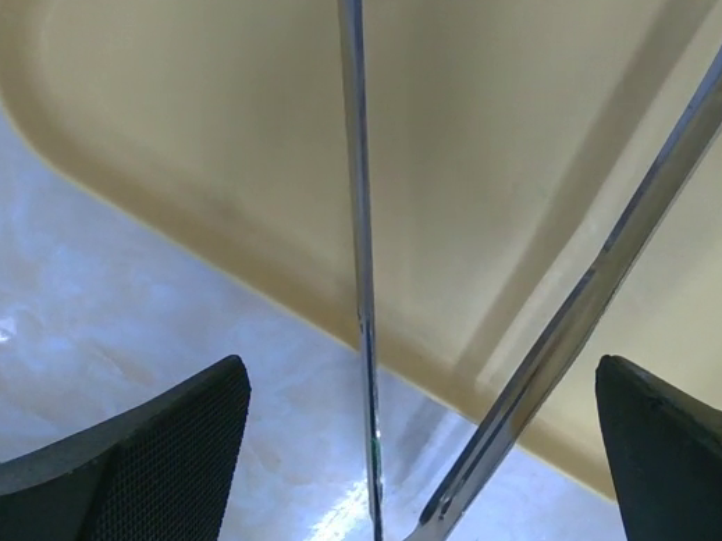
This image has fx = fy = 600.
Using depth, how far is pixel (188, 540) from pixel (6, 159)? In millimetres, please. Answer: 133
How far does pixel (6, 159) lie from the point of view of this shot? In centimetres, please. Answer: 18.8
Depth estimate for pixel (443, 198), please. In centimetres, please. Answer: 18.1
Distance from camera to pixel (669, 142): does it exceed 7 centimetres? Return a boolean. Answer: true
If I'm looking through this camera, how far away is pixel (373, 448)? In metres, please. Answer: 0.225
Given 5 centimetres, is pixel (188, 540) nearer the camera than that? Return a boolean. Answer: false
